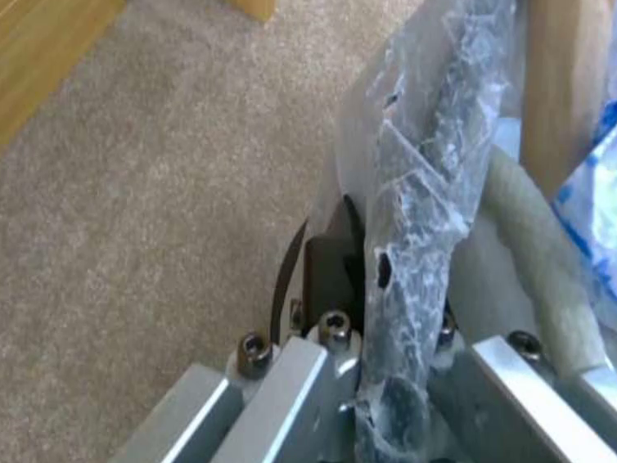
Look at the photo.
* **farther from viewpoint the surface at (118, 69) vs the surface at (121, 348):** surface at (118, 69)
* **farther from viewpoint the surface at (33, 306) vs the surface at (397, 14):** surface at (397, 14)
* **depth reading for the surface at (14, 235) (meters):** 0.39
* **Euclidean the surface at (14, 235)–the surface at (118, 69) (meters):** 0.18
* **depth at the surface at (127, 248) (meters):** 0.40
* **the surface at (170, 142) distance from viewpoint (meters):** 0.45
